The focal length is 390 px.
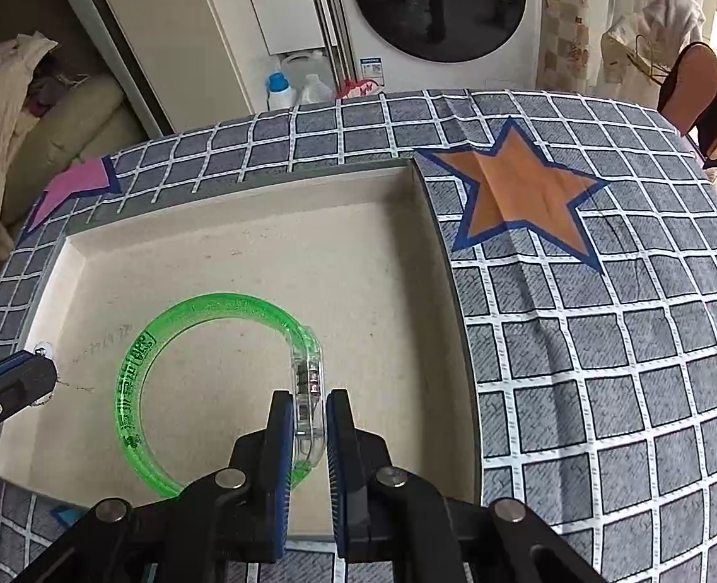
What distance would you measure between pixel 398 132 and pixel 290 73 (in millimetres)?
997

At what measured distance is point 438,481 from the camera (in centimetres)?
16.5

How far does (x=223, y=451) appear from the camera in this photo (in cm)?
18.4

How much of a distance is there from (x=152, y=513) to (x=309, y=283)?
0.184 m

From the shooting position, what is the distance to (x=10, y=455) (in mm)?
166

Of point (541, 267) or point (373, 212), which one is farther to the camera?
point (373, 212)

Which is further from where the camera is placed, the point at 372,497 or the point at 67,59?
the point at 67,59

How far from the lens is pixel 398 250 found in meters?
0.243

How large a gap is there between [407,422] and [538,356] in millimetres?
81

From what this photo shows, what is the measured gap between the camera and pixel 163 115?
950 millimetres

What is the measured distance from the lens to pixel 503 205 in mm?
256

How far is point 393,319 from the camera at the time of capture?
0.713 ft

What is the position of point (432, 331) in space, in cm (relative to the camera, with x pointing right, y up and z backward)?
(4.0, -2.1, -20.7)

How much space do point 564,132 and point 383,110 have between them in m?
0.170

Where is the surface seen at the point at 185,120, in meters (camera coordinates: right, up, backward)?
(-0.484, 0.502, -0.964)

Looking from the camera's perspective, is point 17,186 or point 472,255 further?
point 17,186

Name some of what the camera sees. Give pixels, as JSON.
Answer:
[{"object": "green bangle", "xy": [140, 374]}]

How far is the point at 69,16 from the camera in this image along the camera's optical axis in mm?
658
